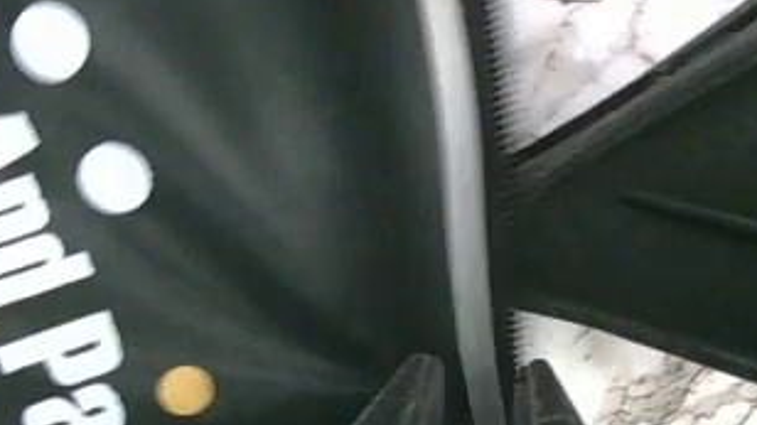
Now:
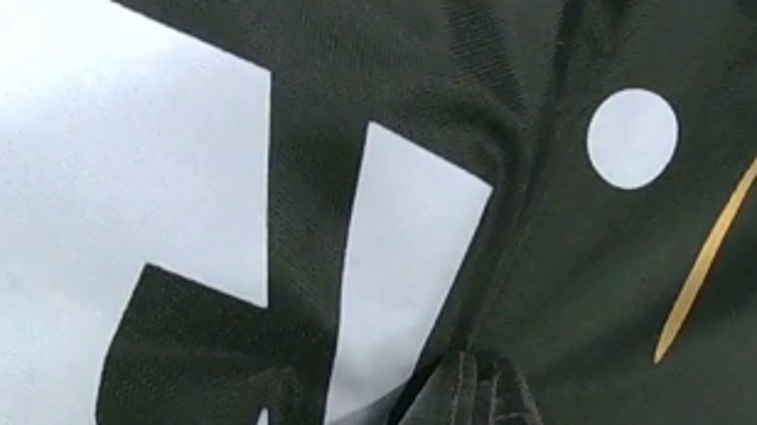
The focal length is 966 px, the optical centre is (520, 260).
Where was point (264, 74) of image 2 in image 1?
out of view
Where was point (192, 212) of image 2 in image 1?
out of view
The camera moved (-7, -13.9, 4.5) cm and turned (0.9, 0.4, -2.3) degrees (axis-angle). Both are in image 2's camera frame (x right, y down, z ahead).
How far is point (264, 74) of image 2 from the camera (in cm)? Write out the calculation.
In image 1: out of view, so can't triangulate
Depth ≈ 13.6 cm
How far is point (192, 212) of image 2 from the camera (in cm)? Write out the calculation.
In image 1: out of view, so can't triangulate
Depth ≈ 13.3 cm
